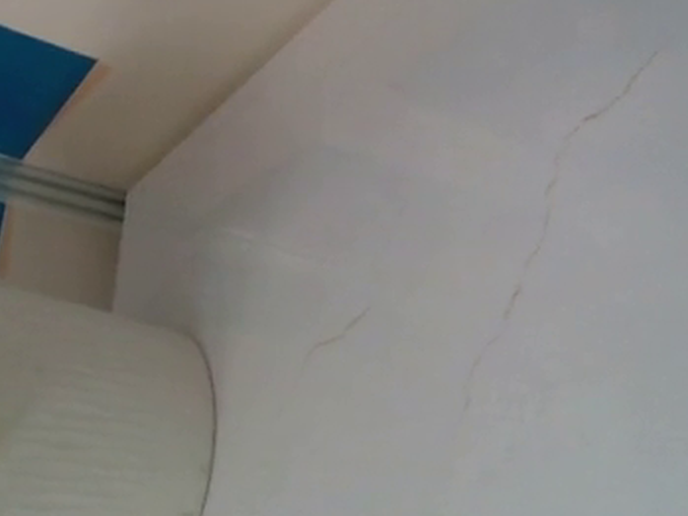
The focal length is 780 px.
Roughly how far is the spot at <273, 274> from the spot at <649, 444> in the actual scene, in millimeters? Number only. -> 344
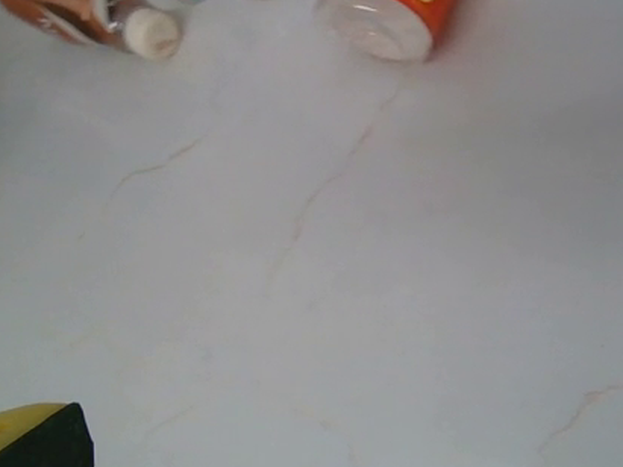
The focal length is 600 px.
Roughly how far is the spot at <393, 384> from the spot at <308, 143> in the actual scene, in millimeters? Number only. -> 140
